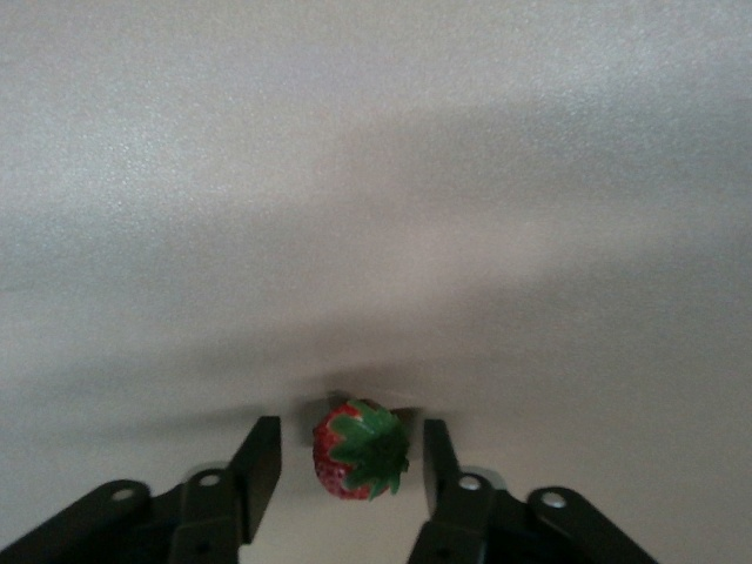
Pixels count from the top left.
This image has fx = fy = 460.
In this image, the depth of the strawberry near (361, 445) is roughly 14 cm.
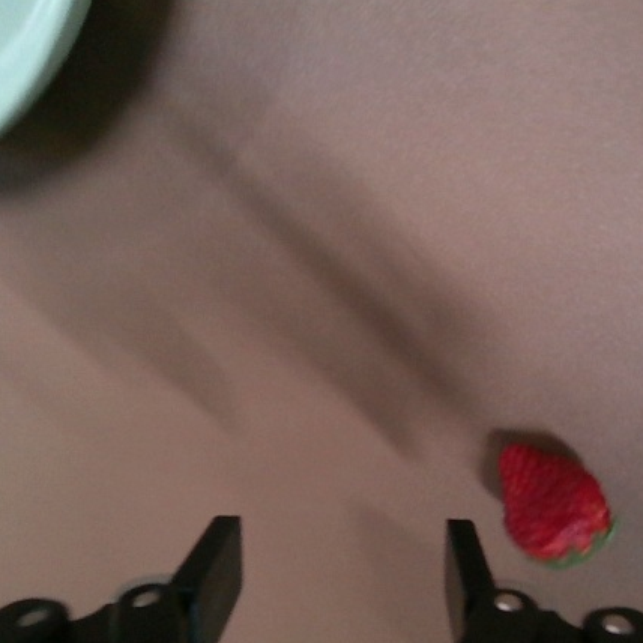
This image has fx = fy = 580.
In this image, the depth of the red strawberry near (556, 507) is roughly 16 cm.
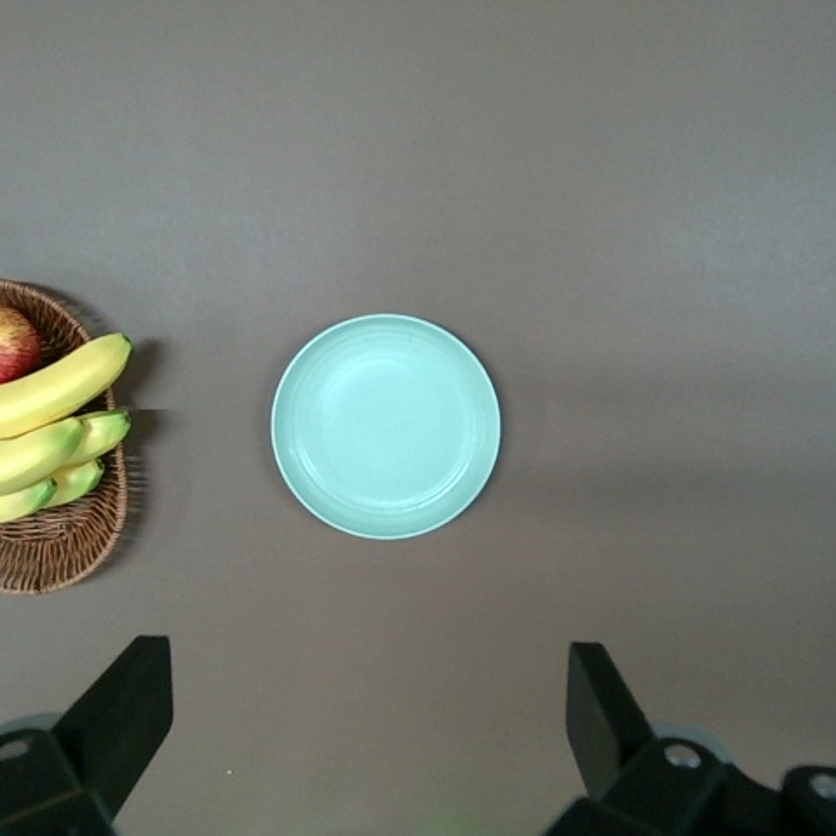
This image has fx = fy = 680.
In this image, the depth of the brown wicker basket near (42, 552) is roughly 62 cm.
